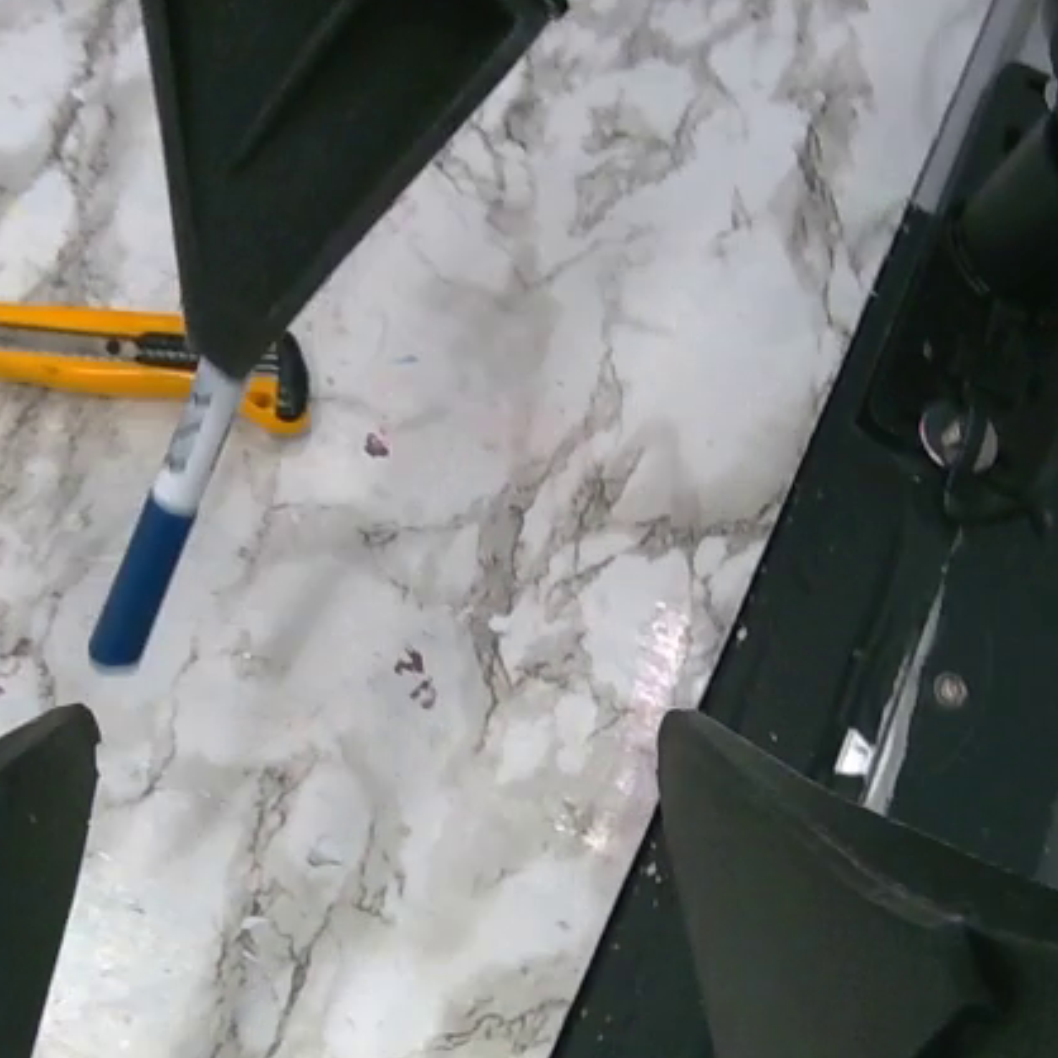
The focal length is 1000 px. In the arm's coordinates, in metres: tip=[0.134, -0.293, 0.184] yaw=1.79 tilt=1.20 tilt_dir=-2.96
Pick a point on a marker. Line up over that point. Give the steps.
Marker: at (168, 517)
Where the gripper would land: (349, 841)
Gap right in the picture: about -0.041 m
Gap up in the picture: about 0.051 m
Picture right, in the arm's axes = (cos(yaw), sin(yaw)) = (cos(1.79), sin(1.79)) = (-0.217, 0.976)
Picture up, in the arm's axes = (-sin(yaw), cos(yaw)) = (-0.976, -0.217)
Move = gap right * picture right + gap up * picture up = -0.041 * (-0.217, 0.976) + 0.051 * (-0.976, -0.217) = (-0.041, -0.051) m
Goal = tip + move = (0.134, -0.293) + (-0.041, -0.051) = (0.093, -0.344) m
Distance to move = sqrt((-0.041)^2 + (-0.051)^2) = 0.065 m
Lined up before the move (within 0.02 m)? 0.065 >= 0.02, so no
